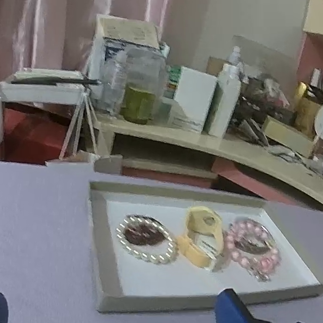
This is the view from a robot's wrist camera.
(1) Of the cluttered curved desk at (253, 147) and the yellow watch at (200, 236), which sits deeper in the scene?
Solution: The cluttered curved desk
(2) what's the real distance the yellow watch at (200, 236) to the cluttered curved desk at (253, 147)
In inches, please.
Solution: 26.9 inches
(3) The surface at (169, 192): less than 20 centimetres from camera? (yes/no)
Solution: No
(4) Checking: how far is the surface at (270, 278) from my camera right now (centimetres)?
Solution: 32.6 centimetres
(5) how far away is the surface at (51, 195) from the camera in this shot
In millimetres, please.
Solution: 361 millimetres
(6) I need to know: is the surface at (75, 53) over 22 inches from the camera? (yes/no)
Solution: Yes
